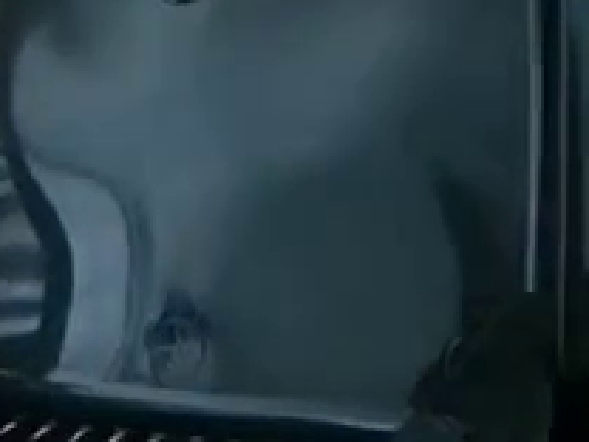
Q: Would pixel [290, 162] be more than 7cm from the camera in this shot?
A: Yes
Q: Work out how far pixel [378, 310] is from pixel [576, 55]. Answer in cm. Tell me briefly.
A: Taking depth into account, pixel [378, 310] and pixel [576, 55] are 9.8cm apart.
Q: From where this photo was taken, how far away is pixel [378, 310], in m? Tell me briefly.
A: The depth of pixel [378, 310] is 0.178m.
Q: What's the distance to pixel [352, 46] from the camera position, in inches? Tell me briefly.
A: Pixel [352, 46] lies at roughly 6.9in from the camera.
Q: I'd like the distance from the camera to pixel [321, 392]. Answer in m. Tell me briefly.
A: Pixel [321, 392] sits 0.185m from the camera.
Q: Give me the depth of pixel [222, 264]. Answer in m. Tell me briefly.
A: The z-distance from the camera to pixel [222, 264] is 0.193m.
